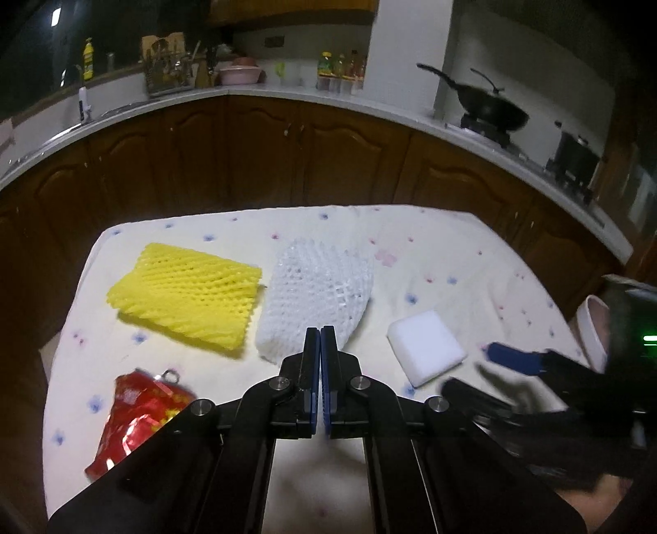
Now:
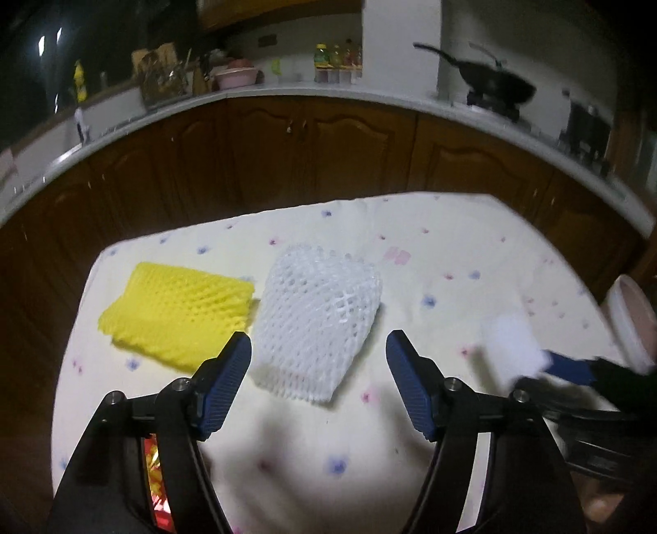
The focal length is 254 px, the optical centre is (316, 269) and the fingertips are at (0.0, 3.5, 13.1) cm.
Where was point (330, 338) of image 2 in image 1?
[330, 319]
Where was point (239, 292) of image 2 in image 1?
[248, 276]
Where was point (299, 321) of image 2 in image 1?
[304, 303]
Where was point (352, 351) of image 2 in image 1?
[348, 331]
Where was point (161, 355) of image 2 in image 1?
[172, 329]
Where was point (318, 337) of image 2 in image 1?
[320, 318]
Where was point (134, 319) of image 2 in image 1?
[145, 295]
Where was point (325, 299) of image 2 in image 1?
[327, 286]
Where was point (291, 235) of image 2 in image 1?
[292, 232]
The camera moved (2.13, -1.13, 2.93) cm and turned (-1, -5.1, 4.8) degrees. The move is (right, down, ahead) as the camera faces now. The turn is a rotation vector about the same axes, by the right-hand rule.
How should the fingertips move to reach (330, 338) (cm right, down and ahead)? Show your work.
In image 1: (330, 319)
Lens distortion: small
Corrected for the turn = (330, 319) rotated by (1, 5.1, -4.8) degrees = (357, 313)
Shift in x = 357 - 330 = 27 px
Pixels from centre = 357 - 316 = 41 px
Depth = (focal length * move right - pixels from centre * move ahead) / shift = (254 * 2.13 - 41 * 2.93) / 27 = (541.02 - 120.13) / 27 = 420.89 / 27 = 15.6 cm
Right of the camera ~ 0.9 cm
Down from the camera ~ 4.4 cm
From the fingertips = (right, down, depth) - fingertips = (0.9, 4.4, 15.6) - (0.0, 3.5, 13.1) = (0.9, 0.9, 2.5) cm
Between the fingers? no
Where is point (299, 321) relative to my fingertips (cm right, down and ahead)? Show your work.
In image 1: (304, 303)
Lens distortion: small
Corrected for the turn = (304, 303) rotated by (1, 5.1, -4.8) degrees = (329, 298)
Shift in x = 329 - 299 = 30 px
Pixels from centre = 329 - 316 = 13 px
Depth = (focal length * move right - pixels from centre * move ahead) / shift = (254 * 2.13 - 13 * 2.93) / 30 = (541.02 - 38.09) / 30 = 502.93 / 30 = 16.8 cm
Right of the camera = (x - centre x) * depth / focal length = (299 - 316) * 16.8 / 254 = -1.1 cm
Down from the camera = (y - centre y) * depth / focal length = (321 - 269) * 16.8 / 254 = 3.4 cm
From the fingertips = (right, down, depth) - fingertips = (-1.1, 3.4, 16.8) - (0.0, 3.5, 13.1) = (-1.1, -0.1, 3.7) cm
Between the fingers? no
